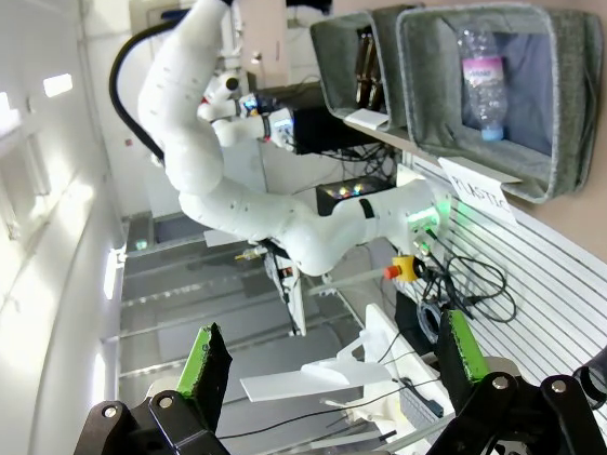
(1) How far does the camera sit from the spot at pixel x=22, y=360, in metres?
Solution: 1.886 m
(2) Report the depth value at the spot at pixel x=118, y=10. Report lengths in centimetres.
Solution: 492.3 cm
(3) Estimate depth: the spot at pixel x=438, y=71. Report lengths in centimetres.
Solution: 56.8 cm
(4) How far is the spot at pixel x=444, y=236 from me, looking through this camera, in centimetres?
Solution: 95.9 cm
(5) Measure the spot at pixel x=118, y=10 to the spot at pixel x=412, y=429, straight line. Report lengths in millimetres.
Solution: 6378 mm
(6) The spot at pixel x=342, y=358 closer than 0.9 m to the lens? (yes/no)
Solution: no
